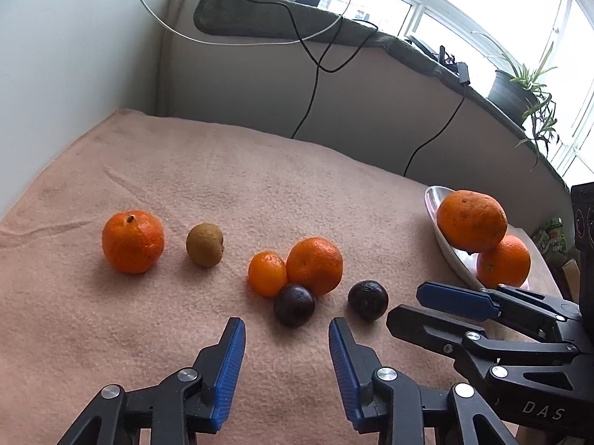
The small orange has a depth from the camera of 0.154 m.
Of the pair the pink towel and the mandarin, the one farther out is the pink towel.
The kiwi lies at roughly 0.152 m from the camera.
